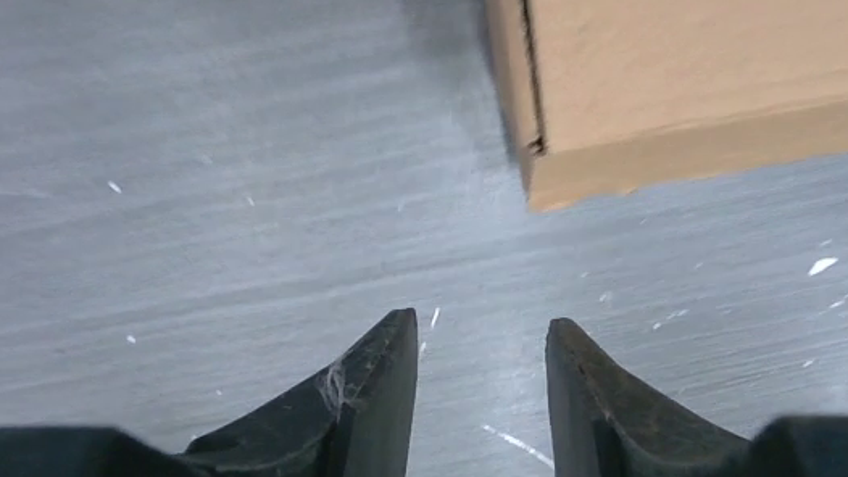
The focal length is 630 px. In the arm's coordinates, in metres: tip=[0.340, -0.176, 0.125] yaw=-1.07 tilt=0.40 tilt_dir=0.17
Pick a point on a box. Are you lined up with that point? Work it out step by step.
Box: pixel (700, 15)
Where the gripper would land: (440, 156)
Error right in the image: about 0.065 m
Error up in the image: about 0.061 m
Image right, in the arm's axes = (cos(yaw), sin(yaw)) = (cos(-1.07), sin(-1.07)) = (0.480, -0.877)
Image up, in the arm's axes = (-sin(yaw), cos(yaw)) = (0.877, 0.480)
Move = error right * image right + error up * image up = 0.065 * (0.480, -0.877) + 0.061 * (0.877, 0.480) = (0.085, -0.028) m
New position = tip + move = (0.340, -0.176) + (0.085, -0.028) = (0.425, -0.204) m
Length of the move = sqrt(0.085^2 + (-0.028)^2) = 0.089 m
Lined up (within 0.02 m)? 0.089 >= 0.02, so no
